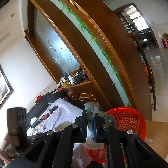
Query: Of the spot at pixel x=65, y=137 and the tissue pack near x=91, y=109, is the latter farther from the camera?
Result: yes
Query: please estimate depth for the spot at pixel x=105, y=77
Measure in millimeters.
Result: 600 millimeters.
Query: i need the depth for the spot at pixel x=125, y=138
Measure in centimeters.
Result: The spot at pixel x=125, y=138 sits about 5 centimeters away.
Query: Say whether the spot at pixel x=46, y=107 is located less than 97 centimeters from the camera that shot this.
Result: no
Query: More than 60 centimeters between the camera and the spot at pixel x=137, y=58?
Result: no
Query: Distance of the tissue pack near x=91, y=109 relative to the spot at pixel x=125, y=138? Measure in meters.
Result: It's about 0.06 meters.
